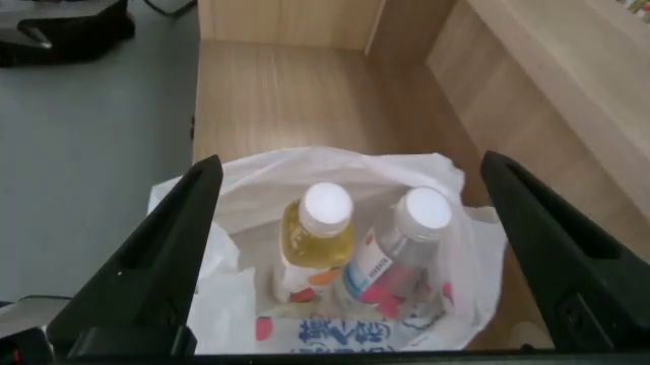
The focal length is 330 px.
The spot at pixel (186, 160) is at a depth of 1.097 m.
